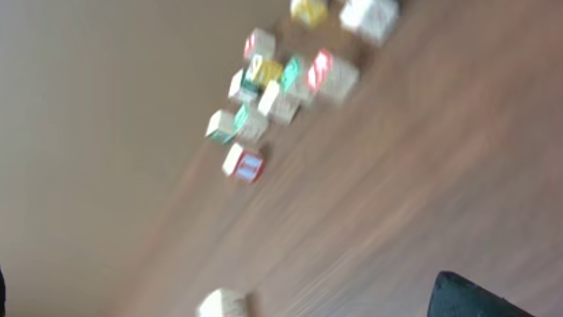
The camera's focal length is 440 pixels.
Input: In this picture, how far from the camera is the spot at pixel column 415, row 41?
Output: about 33.6 cm
Input: please estimate depth for the spot at pixel column 139, row 210
Output: about 78.0 cm
Input: Is the spot at pixel column 139, row 83 out past 30 cm from the camera? Write 1 for yes and 0 for no.
Output: 1
Input: Which of the spot at pixel column 498, row 200 and the spot at pixel column 280, row 21 is at the front, depth-wise?
Output: the spot at pixel column 498, row 200
Input: Depth to the spot at pixel column 212, row 245, please.
Output: about 52.2 cm
Input: How far is the spot at pixel column 290, row 159 from the spot at pixel column 139, row 83?
Output: about 30.2 cm
